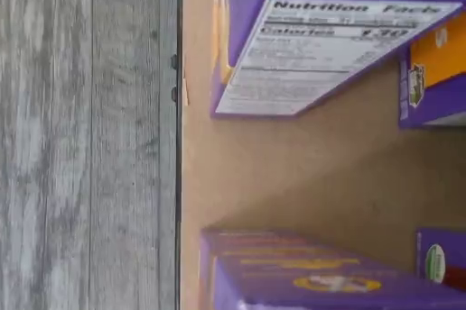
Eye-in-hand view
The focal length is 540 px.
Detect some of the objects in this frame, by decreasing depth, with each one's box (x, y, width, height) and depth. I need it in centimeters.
purple cardboard box: [416, 228, 50, 63]; 27.0 cm
purple cardboard box: [399, 13, 67, 115]; 26.4 cm

